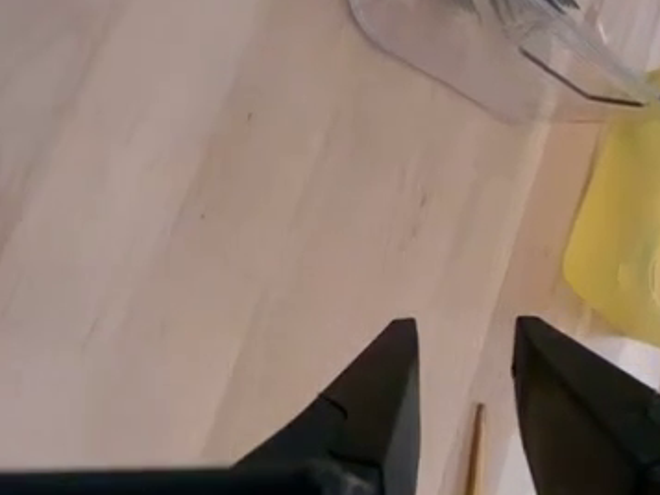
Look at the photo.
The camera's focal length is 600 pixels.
[INFO] the surface at <19, 23> → the surface at <618, 13> length: 0.363 meters
[INFO] depth at the surface at <19, 23>: 0.213 meters
[INFO] the surface at <474, 289> minus the surface at <307, 257> depth: 0.056 meters
[INFO] the surface at <15, 211> / the surface at <307, 257> distance: 0.113 meters
